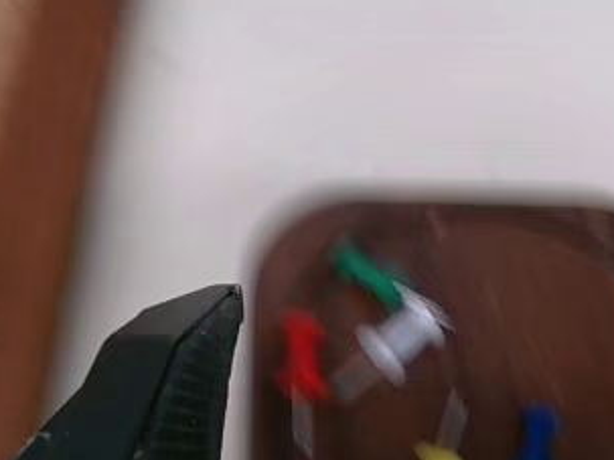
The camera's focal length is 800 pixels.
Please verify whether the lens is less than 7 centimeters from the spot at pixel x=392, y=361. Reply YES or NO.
NO.
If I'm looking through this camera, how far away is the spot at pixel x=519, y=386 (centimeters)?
14.2
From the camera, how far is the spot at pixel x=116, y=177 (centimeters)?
16.5
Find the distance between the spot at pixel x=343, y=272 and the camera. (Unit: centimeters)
14.9
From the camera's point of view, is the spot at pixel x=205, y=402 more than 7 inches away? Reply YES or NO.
NO.
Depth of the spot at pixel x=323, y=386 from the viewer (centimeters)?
13.9
